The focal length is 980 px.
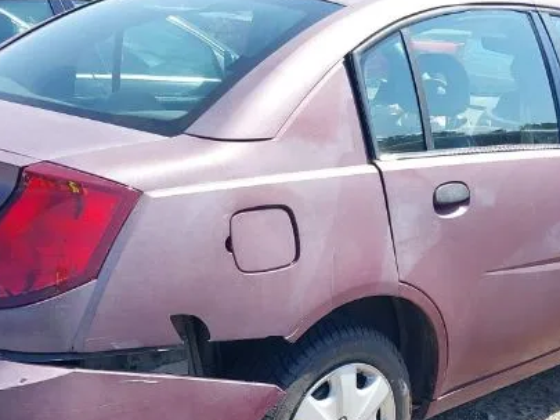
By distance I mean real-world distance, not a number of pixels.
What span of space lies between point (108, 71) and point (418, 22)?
98 cm

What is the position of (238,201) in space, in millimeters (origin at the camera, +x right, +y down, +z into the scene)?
(-101, -21, 2401)

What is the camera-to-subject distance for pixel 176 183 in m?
2.30

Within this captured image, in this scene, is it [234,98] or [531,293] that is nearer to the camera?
[234,98]

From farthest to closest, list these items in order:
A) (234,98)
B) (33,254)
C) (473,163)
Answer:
1. (473,163)
2. (234,98)
3. (33,254)

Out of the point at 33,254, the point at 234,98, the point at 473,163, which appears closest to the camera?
the point at 33,254

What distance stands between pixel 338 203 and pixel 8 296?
90 centimetres

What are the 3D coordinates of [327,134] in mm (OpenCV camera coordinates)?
(128, -204, 2688)

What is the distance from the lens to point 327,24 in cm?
290

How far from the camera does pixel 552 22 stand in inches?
143

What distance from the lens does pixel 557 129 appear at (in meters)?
3.49

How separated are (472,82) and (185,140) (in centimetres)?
119

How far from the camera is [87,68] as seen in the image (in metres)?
3.08

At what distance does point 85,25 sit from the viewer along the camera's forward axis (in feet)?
11.1

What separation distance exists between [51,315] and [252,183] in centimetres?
60

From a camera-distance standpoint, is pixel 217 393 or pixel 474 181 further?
pixel 474 181

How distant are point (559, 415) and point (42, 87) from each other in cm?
239

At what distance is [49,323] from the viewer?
85.5 inches

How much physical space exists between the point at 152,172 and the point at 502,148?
140cm

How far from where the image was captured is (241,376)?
2.53 meters

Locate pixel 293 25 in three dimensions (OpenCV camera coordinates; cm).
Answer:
(4, -54, 292)

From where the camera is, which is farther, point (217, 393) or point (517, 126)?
point (517, 126)

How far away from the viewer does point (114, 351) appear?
223cm
